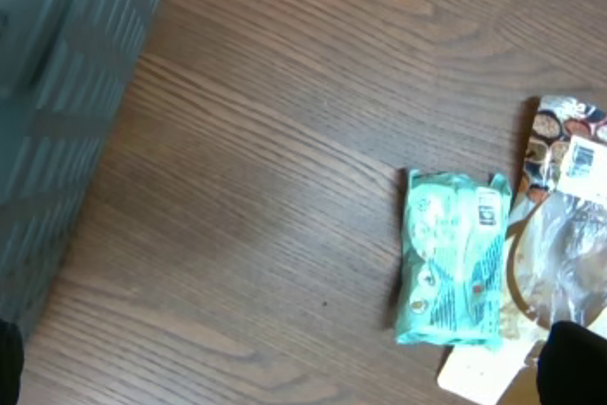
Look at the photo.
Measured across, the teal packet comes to 70 millimetres.
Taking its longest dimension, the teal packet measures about 115 millimetres.
